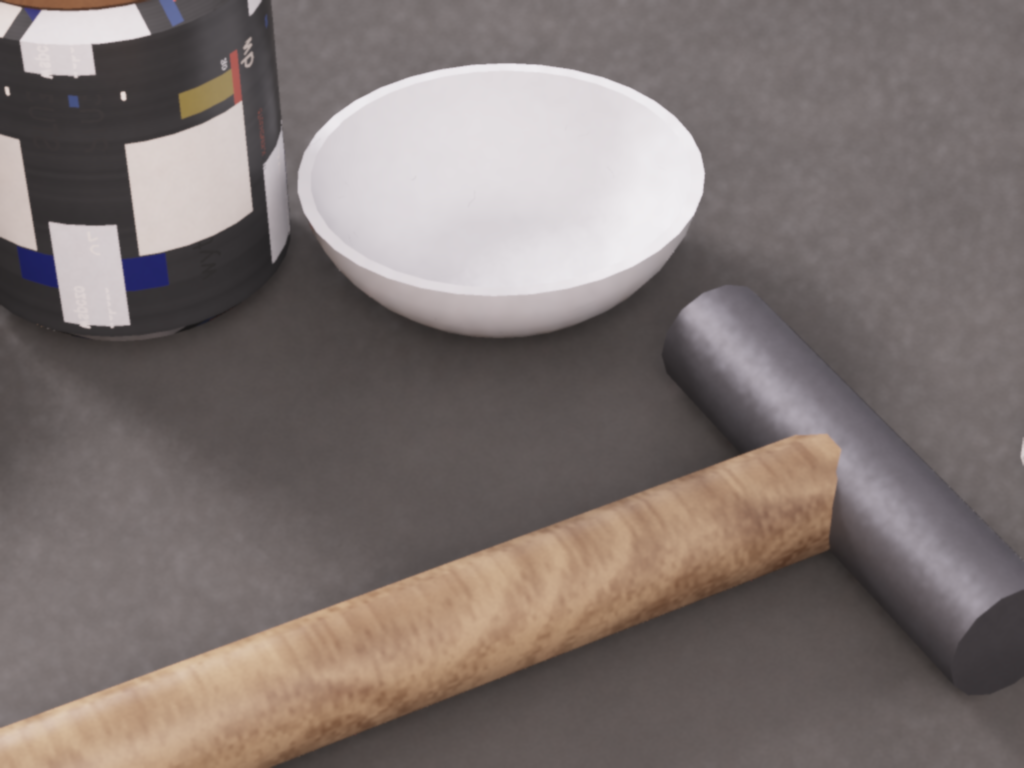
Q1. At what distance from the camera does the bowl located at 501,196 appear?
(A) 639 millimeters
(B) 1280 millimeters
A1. A

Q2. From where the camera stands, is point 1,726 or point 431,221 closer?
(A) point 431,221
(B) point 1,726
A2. B

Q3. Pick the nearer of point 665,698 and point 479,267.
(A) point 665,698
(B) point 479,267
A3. A

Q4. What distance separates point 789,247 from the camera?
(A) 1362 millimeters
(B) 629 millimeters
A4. B

